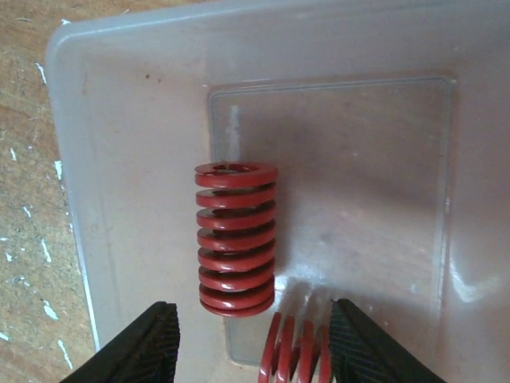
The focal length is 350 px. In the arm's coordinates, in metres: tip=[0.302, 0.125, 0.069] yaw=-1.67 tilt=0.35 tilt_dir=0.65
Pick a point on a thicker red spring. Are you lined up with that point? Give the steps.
Thicker red spring: pixel (235, 236)
Spot straight below the gripper: (278, 267)
Error right in the picture ≈ -0.013 m
Error up in the picture ≈ 0.014 m
Picture right, in the arm's axes = (cos(yaw), sin(yaw)) = (cos(-1.67), sin(-1.67)) = (-0.099, -0.995)
Picture up, in the arm's axes = (-sin(yaw), cos(yaw)) = (0.995, -0.099)
Move = error right × picture right + error up × picture up = -0.013 × (-0.099, -0.995) + 0.014 × (0.995, -0.099) = (0.015, 0.012) m
Goal = tip + move = (0.302, 0.125) + (0.015, 0.012) = (0.317, 0.137) m
Length of the move = √(0.015² + 0.012²) = 0.019 m
Lined up (within 0.02 m)? 0.019 < 0.02, so yes
